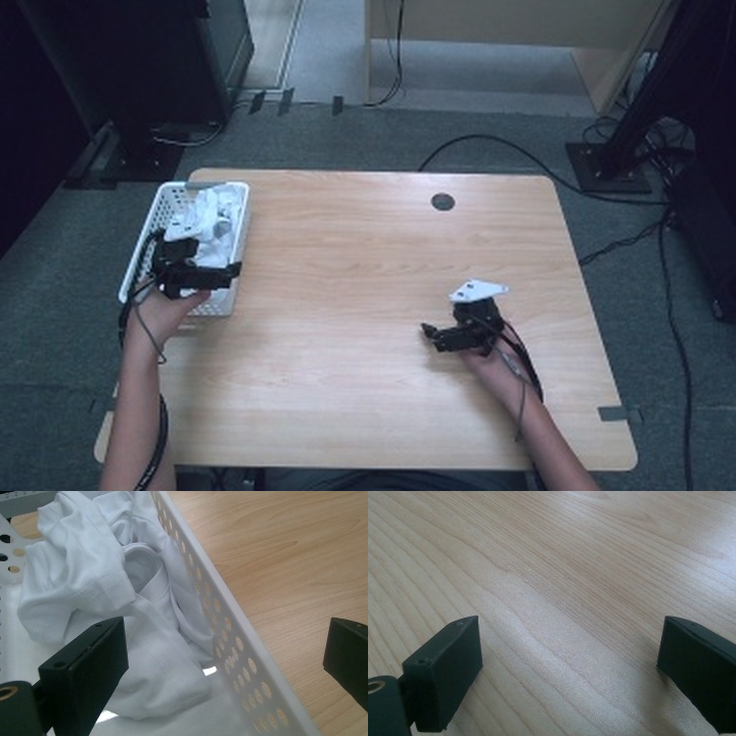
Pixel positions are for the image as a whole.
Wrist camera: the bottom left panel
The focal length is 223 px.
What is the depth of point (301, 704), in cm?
9.6
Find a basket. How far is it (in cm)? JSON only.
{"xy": [229, 644], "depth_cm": 14.1}
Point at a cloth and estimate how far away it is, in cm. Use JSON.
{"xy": [92, 574], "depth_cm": 13.3}
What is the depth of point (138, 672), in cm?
14.5
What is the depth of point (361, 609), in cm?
21.1
